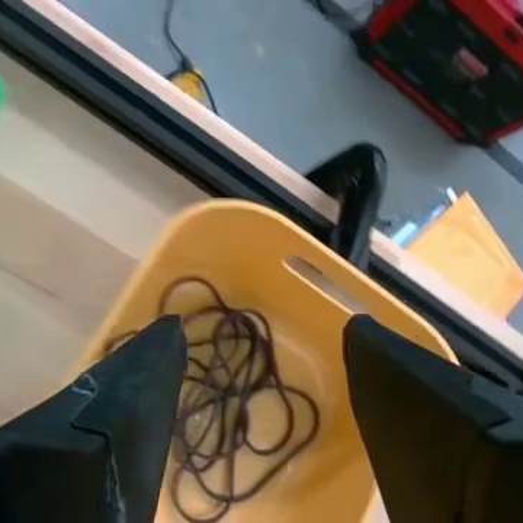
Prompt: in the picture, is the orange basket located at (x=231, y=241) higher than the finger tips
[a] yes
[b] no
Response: [a] yes

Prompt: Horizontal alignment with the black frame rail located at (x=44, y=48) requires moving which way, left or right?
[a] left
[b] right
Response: [a] left

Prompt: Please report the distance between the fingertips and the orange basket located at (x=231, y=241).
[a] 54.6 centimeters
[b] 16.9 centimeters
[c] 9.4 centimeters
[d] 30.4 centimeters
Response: [c] 9.4 centimeters

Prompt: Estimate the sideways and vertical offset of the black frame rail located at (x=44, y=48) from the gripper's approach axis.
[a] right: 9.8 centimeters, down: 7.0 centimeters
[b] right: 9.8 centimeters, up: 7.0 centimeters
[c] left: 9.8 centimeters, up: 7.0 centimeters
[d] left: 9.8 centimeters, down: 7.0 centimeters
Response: [c] left: 9.8 centimeters, up: 7.0 centimeters

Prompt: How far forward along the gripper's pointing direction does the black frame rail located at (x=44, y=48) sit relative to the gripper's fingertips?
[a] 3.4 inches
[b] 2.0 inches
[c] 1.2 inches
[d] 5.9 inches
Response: [d] 5.9 inches

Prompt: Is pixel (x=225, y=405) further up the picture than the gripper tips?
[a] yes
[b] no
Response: [b] no

